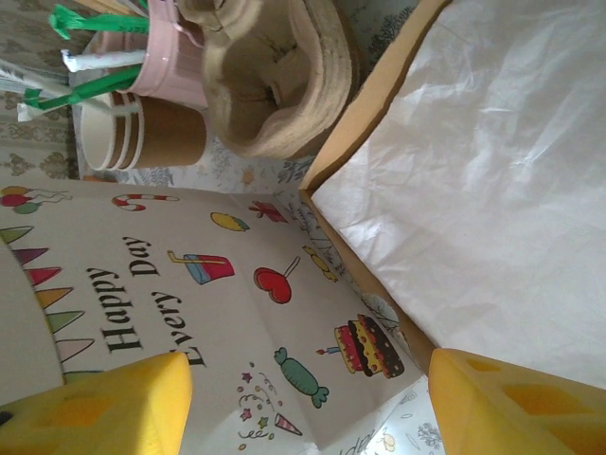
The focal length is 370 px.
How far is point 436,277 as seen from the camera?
0.23 meters

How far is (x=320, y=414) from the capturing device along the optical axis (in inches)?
8.10

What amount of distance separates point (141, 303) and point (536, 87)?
0.22 meters

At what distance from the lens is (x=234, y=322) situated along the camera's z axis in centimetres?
20.3

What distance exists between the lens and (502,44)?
0.19m

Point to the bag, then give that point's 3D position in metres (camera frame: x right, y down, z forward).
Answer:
(190, 293), at (-0.062, 0.036, 0.200)

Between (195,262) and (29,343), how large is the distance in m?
0.09

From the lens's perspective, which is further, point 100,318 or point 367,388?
point 367,388

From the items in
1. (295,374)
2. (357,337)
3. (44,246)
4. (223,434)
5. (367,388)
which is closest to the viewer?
(223,434)

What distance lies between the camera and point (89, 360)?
0.493 ft

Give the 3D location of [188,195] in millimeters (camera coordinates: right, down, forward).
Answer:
(-89, -24, 280)

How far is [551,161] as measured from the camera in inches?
6.95

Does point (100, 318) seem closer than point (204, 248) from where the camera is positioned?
Yes

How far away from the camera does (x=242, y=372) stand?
184mm

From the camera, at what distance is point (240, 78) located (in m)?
0.28

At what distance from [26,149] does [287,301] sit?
79.8 centimetres

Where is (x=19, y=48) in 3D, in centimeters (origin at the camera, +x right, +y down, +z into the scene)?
(-54.8, -34.1, 70.1)

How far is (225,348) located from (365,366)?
0.339 ft
